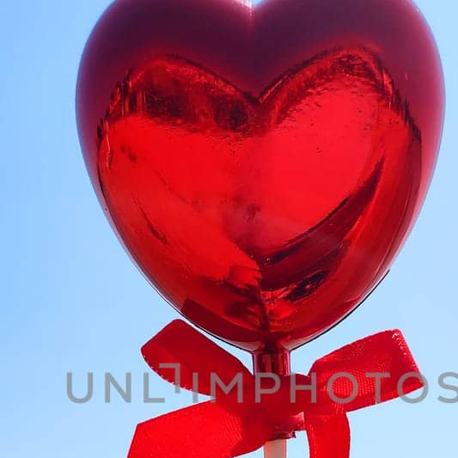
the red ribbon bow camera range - 198 mm
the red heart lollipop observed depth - 188 mm
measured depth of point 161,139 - 190 mm
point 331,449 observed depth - 202 mm
